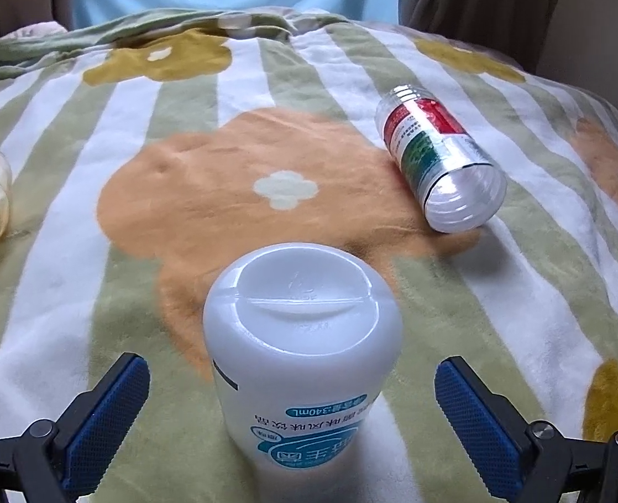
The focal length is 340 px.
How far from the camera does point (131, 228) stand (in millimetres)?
195

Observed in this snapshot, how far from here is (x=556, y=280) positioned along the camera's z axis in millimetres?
204

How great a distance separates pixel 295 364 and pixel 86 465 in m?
0.06

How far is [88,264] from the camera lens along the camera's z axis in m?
0.17

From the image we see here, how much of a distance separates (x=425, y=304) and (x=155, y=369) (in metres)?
0.14

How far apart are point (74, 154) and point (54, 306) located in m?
0.19

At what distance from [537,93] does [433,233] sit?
1.720 feet

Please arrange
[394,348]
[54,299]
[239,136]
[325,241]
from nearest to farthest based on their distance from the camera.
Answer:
[394,348], [54,299], [325,241], [239,136]

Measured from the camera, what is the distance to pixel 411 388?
145 mm

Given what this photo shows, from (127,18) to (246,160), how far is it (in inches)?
22.14

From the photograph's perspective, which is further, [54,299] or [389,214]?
[389,214]

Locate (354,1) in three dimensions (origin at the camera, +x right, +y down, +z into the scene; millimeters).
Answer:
(171, -870, 944)

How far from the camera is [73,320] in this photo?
0.14 m

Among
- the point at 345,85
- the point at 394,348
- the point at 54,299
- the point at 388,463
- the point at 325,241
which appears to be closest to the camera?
the point at 394,348

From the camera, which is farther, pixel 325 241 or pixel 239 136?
pixel 239 136

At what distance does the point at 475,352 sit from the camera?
0.16 meters

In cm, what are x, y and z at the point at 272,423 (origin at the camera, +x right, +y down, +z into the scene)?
(-1.0, 5.0, 8.9)

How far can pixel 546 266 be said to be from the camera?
21.5 cm

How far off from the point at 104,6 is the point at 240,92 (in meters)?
0.82

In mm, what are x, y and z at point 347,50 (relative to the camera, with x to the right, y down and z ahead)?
(68, -339, 500)

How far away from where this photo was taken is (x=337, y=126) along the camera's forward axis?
1.076ft

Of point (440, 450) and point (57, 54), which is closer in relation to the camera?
point (440, 450)

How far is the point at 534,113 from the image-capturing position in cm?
44.7
